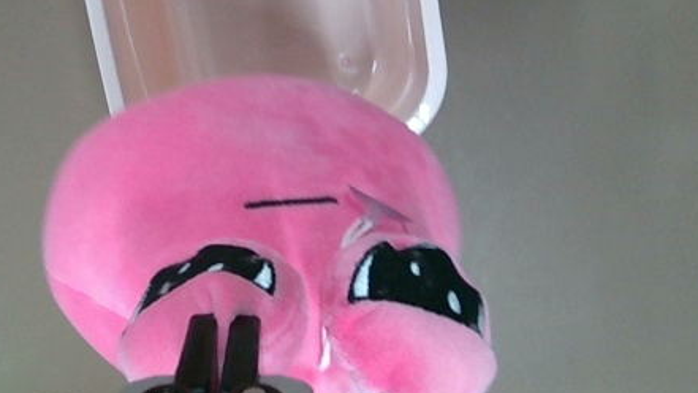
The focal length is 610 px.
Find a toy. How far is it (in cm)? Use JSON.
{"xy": [273, 198], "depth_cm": 19.0}
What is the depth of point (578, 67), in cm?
53.9
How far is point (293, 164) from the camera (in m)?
0.197
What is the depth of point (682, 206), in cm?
54.8
